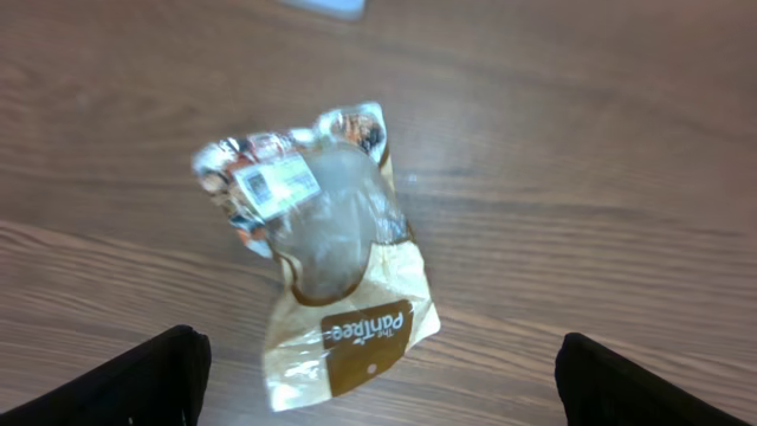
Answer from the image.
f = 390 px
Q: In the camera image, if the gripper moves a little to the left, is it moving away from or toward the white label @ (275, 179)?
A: Toward
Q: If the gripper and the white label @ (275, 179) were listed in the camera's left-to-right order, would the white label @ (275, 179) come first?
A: Yes
